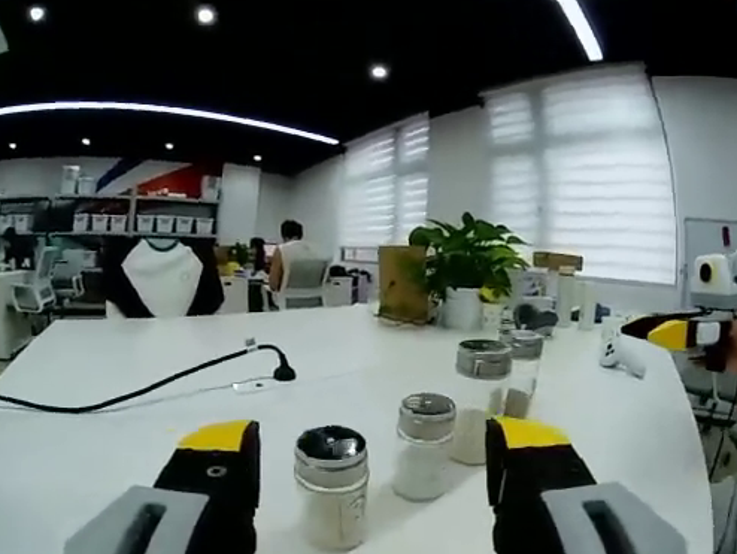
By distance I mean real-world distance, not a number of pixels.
If I drew a straight line from point (285,223) to point (448,194), how long would it be? Round it.
Approximately 1.6 meters.

In this picture, how far from the camera is the potted plant at (467,266)? Round it.
Approximately 0.9 meters.

Estimate depth: point (448,194). Round it.
Approximately 3.0 meters.

